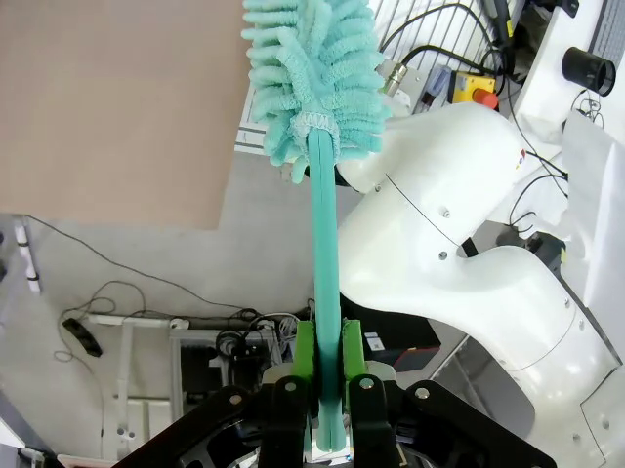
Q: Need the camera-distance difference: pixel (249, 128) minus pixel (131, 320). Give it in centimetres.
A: -114.2 cm
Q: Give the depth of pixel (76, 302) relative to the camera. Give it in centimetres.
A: 161.9 cm
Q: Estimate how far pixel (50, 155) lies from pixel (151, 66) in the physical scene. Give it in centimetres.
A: 19.7 cm
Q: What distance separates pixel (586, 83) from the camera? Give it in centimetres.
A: 51.9 cm
